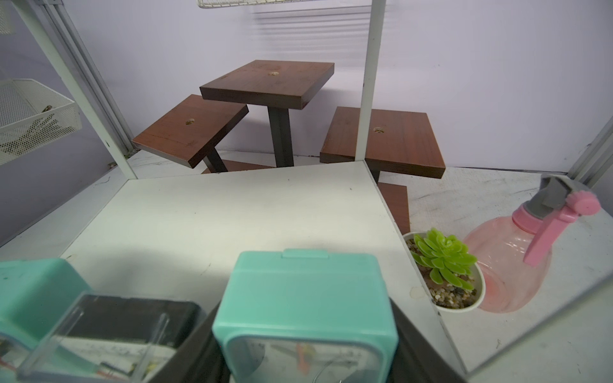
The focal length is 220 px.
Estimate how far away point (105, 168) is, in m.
0.655
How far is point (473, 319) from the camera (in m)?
0.278
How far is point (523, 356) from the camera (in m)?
0.075
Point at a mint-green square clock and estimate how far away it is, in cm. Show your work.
Location: (305, 326)
Edges: (216, 316), (392, 316)
Size in the image = 392 - 216 = 176 px
Real size ~ 5.5 cm
Depth = focal length * real size / size in the image = 220 * 5.5 / 176 = 6.9 cm
